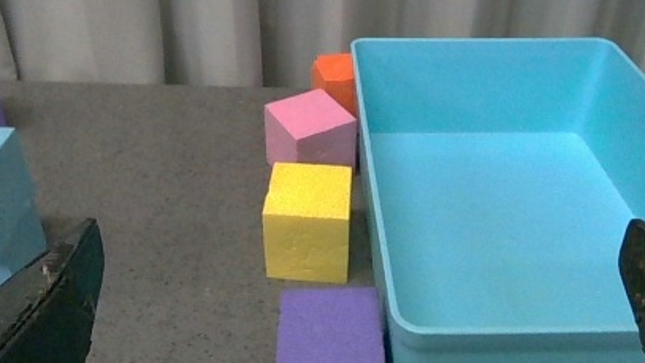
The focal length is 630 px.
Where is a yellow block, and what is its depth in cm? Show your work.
Position in the image: (305, 214)
Edges: (304, 279), (309, 164)
Size in the image = sqrt((309 - 304)^2 + (279 - 164)^2) = 115 px
Physical size: about 8.4 cm
Distance = focal length * physical size / size in the image = 630 * 8.4 / 115 = 46.0 cm
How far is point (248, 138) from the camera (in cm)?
62.6
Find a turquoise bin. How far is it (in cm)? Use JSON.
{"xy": [512, 157], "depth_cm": 59.1}
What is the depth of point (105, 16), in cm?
67.6
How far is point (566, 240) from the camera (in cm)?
49.5
